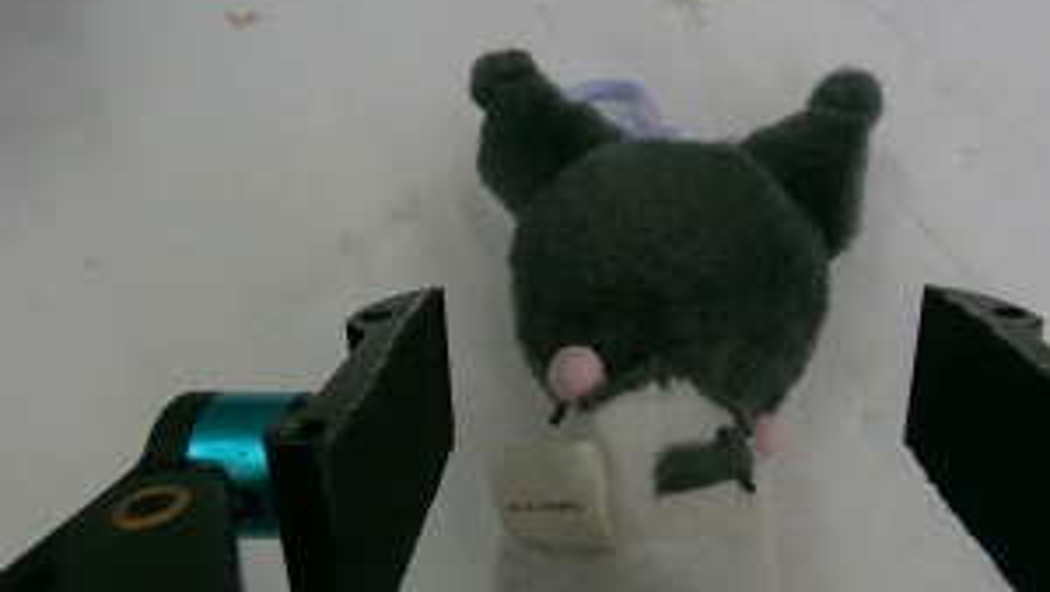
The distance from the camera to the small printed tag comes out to 4 inches.
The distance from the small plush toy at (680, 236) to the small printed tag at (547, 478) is 2 inches.
